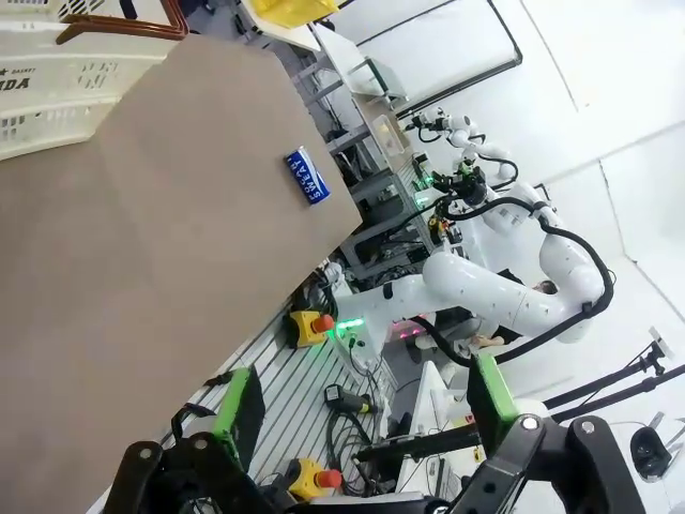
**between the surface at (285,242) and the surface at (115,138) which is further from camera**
surface at (285,242)

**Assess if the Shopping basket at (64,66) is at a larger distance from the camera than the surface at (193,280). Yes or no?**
No

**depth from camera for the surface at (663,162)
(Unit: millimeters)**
3374

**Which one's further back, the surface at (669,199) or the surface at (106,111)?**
surface at (669,199)

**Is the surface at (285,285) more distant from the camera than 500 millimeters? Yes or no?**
Yes

